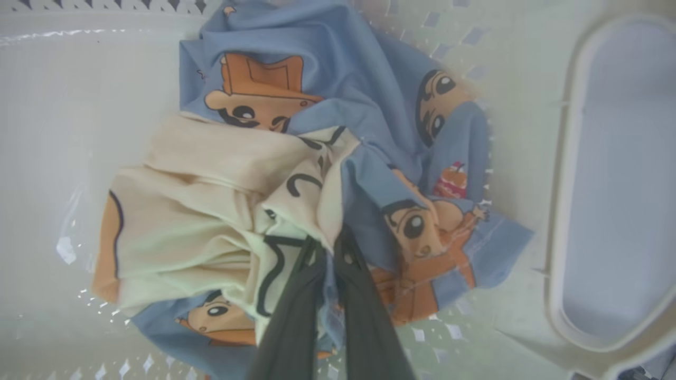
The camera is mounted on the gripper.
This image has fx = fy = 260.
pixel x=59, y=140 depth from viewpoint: 14 centimeters
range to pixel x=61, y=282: 15 centimeters
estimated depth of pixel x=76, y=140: 14 centimeters
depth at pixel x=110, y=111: 15 centimeters
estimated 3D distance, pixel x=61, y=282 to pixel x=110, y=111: 11 centimeters
